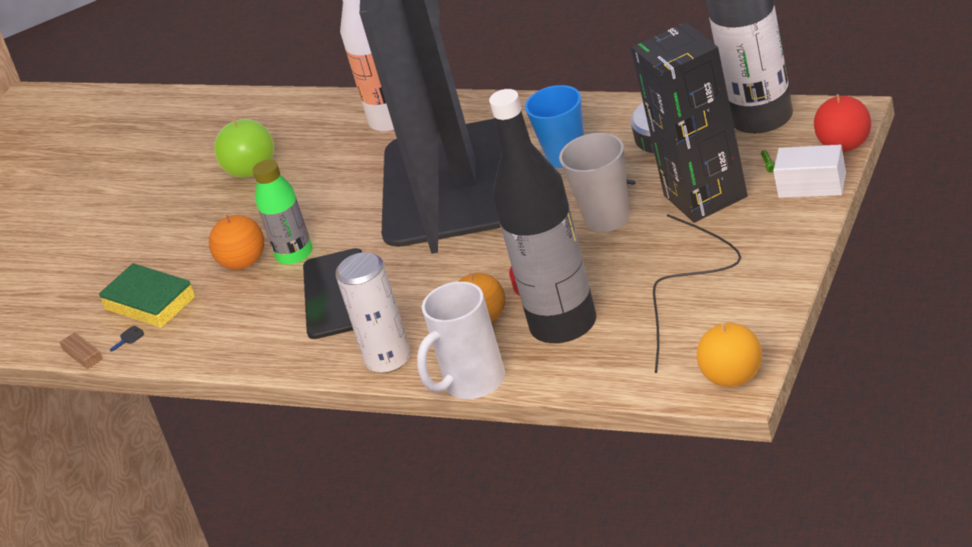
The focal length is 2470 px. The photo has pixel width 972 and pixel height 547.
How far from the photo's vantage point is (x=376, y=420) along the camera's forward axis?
4.117m

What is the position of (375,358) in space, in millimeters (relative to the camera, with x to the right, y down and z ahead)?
(-121, 93, 2699)

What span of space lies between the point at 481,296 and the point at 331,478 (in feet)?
4.844

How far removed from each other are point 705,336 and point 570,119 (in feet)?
1.462

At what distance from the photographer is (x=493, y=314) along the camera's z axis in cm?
271.7

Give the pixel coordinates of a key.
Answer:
(129, 336)

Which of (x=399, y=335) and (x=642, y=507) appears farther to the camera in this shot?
(x=642, y=507)

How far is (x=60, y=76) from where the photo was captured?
5.252 m

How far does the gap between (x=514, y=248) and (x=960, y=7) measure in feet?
7.534

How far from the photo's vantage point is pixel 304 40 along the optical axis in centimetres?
514.2

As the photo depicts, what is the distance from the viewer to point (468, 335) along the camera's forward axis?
259.7 cm

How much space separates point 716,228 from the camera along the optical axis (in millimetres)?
2787

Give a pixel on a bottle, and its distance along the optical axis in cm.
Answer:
[281,214], 287.4 cm

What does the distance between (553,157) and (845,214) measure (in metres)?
0.376

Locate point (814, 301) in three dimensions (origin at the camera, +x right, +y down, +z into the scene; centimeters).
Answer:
(35.3, 3.1, 265.2)

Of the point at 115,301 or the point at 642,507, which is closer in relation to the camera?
the point at 115,301

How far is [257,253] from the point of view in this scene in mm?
2909

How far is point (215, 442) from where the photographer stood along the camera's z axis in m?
4.166

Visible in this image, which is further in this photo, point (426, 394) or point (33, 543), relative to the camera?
point (33, 543)
